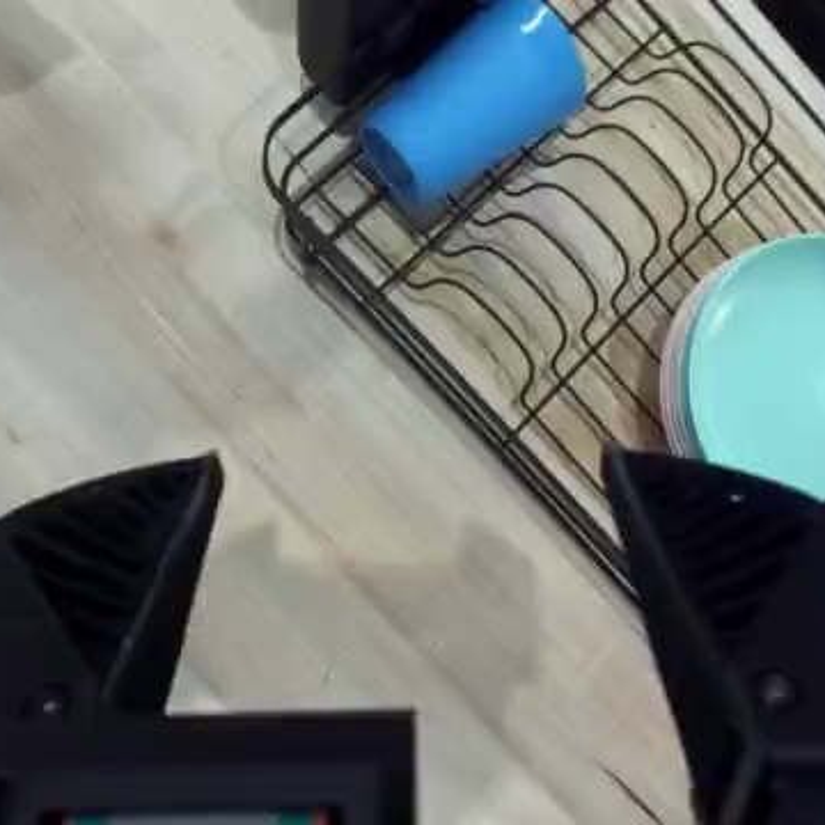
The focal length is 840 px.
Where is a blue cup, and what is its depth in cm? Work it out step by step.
Pixel: (496, 90)
Endpoints: (436, 51), (508, 152)
Apparent size = √((508 - 436)² + (152 - 51)²) = 124 px
Actual size ≈ 6.1 cm
Depth = focal length · actual size / apparent size = 840 · 6.1 / 124 = 41.3 cm
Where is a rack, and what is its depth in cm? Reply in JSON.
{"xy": [516, 285], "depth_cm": 49.0}
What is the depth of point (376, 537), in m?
0.454
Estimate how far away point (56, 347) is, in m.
0.432
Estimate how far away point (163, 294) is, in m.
0.447
